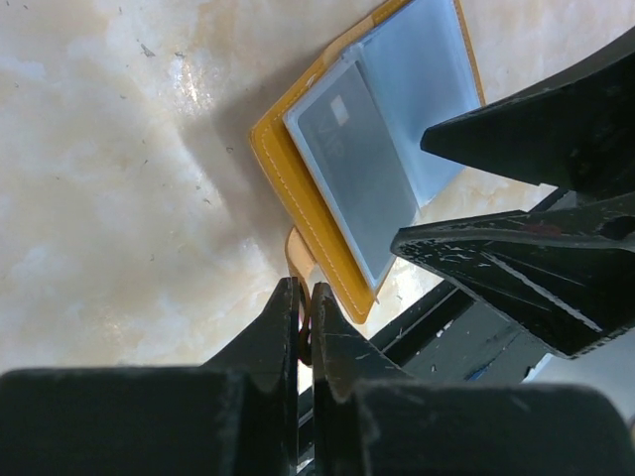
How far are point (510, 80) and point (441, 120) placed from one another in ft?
0.27

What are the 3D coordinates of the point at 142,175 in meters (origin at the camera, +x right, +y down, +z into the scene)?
(-0.065, -0.023, 0.155)

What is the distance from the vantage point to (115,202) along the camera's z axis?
0.499 feet

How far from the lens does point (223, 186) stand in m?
0.18

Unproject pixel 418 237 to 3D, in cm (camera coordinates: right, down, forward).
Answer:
(3.9, 0.0, 16.7)

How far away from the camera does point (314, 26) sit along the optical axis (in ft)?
0.60

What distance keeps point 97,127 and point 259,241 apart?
0.08m

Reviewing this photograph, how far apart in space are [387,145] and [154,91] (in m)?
0.11

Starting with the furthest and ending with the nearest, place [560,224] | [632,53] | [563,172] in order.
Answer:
1. [563,172]
2. [632,53]
3. [560,224]

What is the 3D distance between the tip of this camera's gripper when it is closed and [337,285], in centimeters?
3.7

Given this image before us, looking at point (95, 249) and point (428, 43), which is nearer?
point (95, 249)

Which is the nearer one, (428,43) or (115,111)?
(115,111)

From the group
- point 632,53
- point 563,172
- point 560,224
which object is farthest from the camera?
point 563,172

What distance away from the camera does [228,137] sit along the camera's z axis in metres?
0.17

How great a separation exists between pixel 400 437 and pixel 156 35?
0.518ft

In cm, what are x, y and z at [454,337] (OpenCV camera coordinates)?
(9.6, 7.0, 30.1)

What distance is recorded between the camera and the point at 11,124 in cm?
12.9

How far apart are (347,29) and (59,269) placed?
0.510 ft

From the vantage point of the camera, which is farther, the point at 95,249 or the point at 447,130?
the point at 447,130

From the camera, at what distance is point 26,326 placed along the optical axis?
0.472ft

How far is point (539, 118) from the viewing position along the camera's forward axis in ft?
0.61

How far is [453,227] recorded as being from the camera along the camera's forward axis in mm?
159

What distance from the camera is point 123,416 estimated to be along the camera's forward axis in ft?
0.10

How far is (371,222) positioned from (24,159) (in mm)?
136

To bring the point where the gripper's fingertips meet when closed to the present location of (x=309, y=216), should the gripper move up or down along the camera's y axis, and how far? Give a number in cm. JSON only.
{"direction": "up", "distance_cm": 2.8}

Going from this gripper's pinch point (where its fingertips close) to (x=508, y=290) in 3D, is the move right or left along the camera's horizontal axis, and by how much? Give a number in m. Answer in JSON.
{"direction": "right", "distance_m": 0.079}

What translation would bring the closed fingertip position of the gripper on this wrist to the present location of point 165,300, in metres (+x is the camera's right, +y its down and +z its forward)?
(-0.057, 0.006, 0.023)
